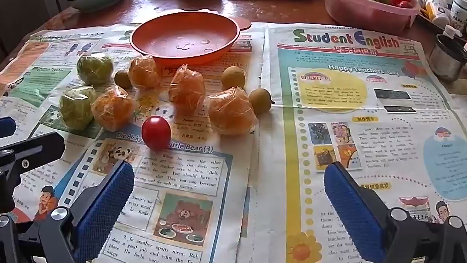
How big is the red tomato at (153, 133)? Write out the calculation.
Actual span ≈ 2.5 cm
Edges: (141, 133), (171, 133)
Apparent span = 171 − 141 = 30 px
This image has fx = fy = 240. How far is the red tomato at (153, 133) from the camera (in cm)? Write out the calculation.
Depth = focal length × actual span / apparent span = 240 × 2.5 / 30 = 20.0 cm
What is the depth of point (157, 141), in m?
0.190
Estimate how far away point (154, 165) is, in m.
0.191
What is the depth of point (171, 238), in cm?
14.4
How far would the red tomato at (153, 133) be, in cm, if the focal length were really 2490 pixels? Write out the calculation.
Depth = focal length × actual span / apparent span = 2490 × 2.5 / 30 = 207.5 cm
